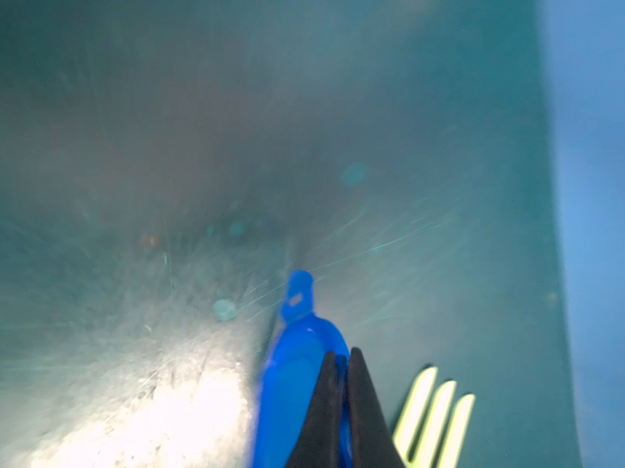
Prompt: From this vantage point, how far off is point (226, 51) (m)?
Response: In camera coordinates, point (226, 51) has a depth of 0.154 m.

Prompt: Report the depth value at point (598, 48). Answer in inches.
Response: From the viewpoint of this photo, point (598, 48) is 8.3 in away.

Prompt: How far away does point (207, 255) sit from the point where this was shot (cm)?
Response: Looking through the camera, point (207, 255) is about 15.9 cm away.

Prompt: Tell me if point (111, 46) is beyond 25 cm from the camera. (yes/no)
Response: no

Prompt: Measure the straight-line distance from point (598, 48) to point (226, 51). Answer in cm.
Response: The actual distance between point (598, 48) and point (226, 51) is close to 32.6 cm.

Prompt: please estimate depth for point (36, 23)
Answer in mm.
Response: Looking through the camera, point (36, 23) is about 130 mm away.

